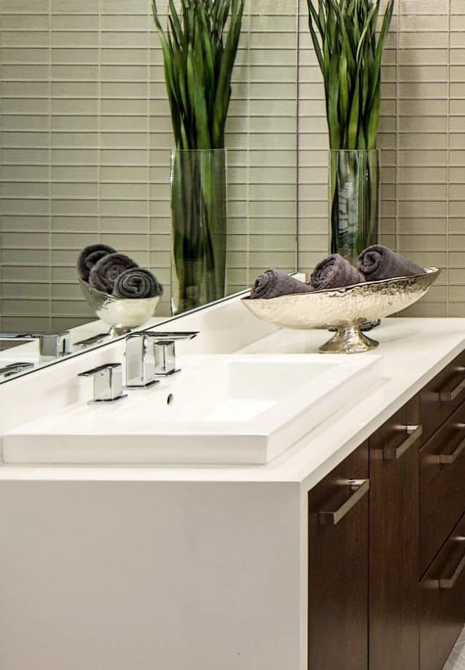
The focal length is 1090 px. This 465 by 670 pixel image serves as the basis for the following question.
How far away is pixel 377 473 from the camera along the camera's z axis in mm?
1929

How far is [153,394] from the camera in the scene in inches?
75.1

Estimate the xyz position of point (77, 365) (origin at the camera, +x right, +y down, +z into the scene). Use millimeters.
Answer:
(-263, 51, 1859)

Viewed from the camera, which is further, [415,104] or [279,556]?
[415,104]

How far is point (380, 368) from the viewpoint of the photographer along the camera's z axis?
2334mm

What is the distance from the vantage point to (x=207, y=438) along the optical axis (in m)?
1.51

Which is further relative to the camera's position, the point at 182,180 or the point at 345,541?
the point at 182,180

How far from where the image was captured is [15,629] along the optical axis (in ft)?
4.80

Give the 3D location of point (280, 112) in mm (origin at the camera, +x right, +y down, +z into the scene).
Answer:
(136, -630, 3086)

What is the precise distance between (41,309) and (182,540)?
1.62 ft

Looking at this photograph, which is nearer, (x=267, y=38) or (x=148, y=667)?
(x=148, y=667)

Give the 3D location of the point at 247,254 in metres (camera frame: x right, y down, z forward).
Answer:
(0.04, -0.21, 2.84)

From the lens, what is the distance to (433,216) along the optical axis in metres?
3.21

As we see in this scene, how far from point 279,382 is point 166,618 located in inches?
33.1

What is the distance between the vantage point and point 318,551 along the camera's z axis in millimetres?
1541

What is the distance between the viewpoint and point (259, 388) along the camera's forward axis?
2211 millimetres

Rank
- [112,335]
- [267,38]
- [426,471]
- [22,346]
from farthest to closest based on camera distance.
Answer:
[267,38] > [426,471] > [112,335] > [22,346]

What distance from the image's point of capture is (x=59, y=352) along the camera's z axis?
1817mm

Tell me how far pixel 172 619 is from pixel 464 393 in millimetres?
1641

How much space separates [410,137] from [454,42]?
0.97ft

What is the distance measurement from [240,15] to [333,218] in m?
0.60

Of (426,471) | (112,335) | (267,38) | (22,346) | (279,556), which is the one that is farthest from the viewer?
(267,38)

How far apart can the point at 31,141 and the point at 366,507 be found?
82 cm
